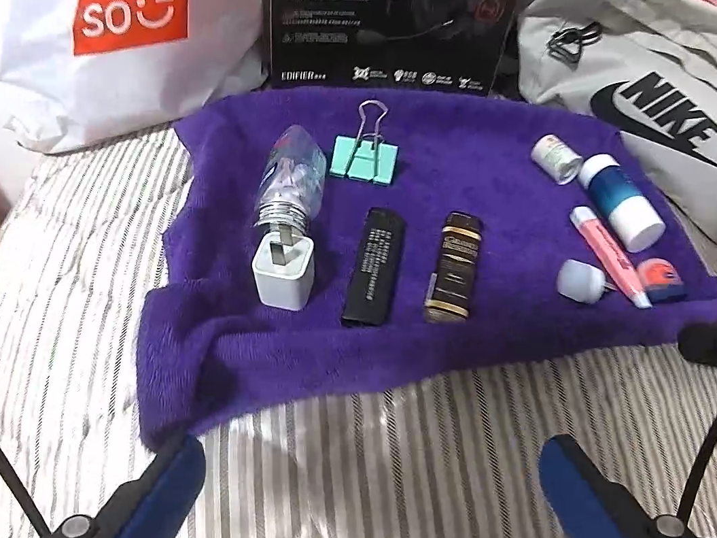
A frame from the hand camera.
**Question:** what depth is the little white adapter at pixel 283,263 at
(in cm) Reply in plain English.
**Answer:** The estimated depth of the little white adapter at pixel 283,263 from the camera is 19.3 cm.

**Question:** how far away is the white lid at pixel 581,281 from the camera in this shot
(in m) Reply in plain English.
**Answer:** The z-distance from the camera to the white lid at pixel 581,281 is 0.221 m.

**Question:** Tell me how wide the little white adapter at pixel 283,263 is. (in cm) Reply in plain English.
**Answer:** The span of the little white adapter at pixel 283,263 from edge to edge is 2.9 cm.

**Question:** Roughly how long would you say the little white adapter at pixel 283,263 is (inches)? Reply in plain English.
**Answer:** In real life, the little white adapter at pixel 283,263 is about 1.6 in long.

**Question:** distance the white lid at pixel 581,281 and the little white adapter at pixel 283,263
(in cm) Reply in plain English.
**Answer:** The straight-line distance between the white lid at pixel 581,281 and the little white adapter at pixel 283,263 is 16.6 cm.

